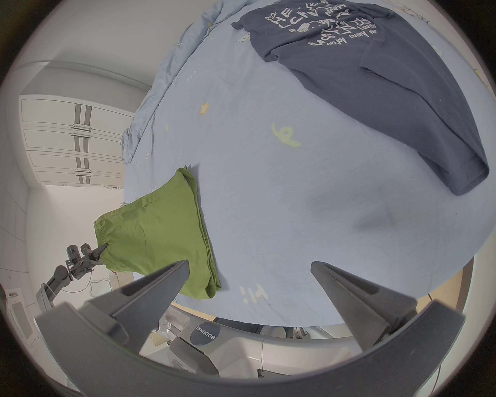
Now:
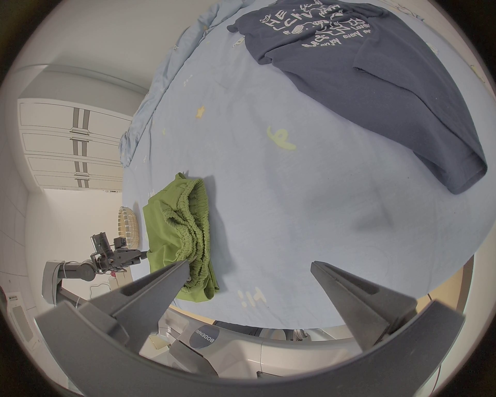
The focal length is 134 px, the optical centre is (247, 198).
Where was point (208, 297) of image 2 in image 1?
[210, 295]
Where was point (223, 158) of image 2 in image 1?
[226, 154]
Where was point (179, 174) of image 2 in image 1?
[179, 170]
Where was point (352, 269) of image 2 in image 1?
[354, 268]
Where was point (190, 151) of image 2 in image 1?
[193, 148]
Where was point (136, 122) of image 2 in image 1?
[138, 118]
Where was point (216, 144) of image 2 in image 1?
[220, 141]
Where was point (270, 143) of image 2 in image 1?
[275, 140]
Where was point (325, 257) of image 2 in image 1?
[327, 256]
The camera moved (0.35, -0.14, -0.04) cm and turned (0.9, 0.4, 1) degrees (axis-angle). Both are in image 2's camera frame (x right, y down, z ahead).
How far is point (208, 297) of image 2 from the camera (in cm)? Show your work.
Same point in image 1: (210, 295)
Lens distortion: too large to triangulate
Depth by eye ≈ 19.3 cm
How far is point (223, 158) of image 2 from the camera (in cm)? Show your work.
Same point in image 1: (226, 154)
Lens distortion: small
Without the rotation = (226, 154) rotated by (-0.9, -0.4, -1) degrees = (224, 157)
Parallax in x = 224 - 223 = 1 px, too small to triangulate
Depth by eye ≈ 21.9 cm
